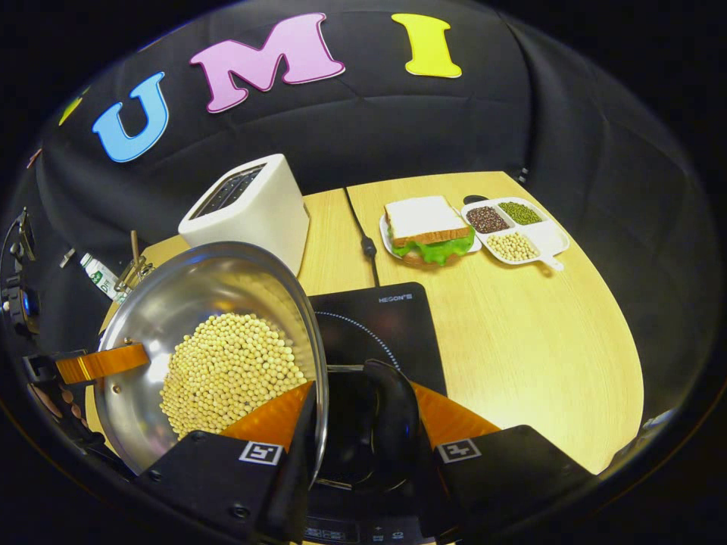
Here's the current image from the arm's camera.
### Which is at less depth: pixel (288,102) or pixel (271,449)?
pixel (271,449)

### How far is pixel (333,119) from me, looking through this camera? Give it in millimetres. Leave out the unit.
525

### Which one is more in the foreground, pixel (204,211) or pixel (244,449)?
pixel (244,449)

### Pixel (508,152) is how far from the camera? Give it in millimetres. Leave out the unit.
648

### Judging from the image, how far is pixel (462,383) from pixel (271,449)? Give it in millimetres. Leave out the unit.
211

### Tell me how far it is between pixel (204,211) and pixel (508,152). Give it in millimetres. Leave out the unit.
903

